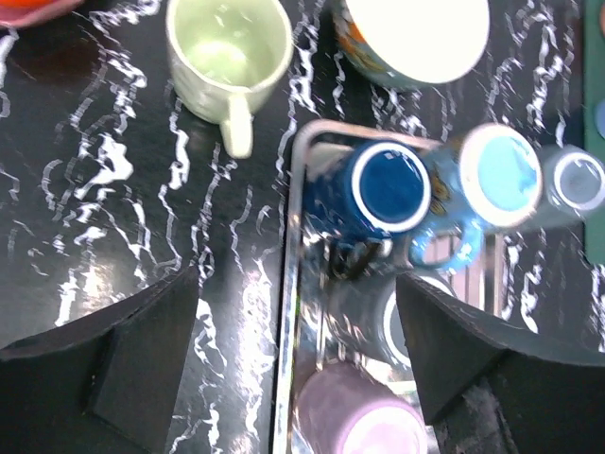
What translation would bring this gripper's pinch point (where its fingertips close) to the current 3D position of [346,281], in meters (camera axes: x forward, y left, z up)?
(0.191, -0.041, -0.028)

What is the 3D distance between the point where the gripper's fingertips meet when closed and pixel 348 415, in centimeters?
17.8

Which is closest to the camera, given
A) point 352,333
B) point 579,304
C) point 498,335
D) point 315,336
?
point 498,335

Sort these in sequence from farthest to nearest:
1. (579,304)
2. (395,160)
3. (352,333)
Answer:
(579,304), (352,333), (395,160)

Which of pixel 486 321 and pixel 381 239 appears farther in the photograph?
pixel 381 239

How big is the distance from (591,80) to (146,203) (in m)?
0.593

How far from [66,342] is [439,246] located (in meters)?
0.387

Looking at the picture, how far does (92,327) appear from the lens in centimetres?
8.3

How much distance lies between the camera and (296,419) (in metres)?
0.338

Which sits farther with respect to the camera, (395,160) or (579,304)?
(579,304)

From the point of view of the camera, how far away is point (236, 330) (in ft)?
1.084

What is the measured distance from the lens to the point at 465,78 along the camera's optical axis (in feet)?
1.430

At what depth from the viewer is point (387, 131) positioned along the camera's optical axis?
39.5 centimetres

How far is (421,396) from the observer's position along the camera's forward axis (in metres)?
0.120

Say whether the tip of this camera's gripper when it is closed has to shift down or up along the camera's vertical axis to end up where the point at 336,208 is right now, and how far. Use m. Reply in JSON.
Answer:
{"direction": "up", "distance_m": 0.037}

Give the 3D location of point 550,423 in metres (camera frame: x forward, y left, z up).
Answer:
(0.062, -0.042, -0.033)

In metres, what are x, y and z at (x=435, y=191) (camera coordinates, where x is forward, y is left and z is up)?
(0.311, -0.111, 0.033)

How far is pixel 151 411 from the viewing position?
101 mm

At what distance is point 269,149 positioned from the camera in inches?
13.87

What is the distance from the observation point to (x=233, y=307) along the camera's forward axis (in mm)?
331

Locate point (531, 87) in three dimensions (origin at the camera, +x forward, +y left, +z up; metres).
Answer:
(0.470, -0.294, 0.185)

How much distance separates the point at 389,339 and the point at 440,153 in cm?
15.8

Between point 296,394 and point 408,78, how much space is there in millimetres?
306

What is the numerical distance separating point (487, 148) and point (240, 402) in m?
0.300

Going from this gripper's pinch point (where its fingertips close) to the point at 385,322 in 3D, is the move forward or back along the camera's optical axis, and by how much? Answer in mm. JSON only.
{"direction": "forward", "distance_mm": 131}

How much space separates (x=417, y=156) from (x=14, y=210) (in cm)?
32.1

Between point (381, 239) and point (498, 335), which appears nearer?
point (498, 335)
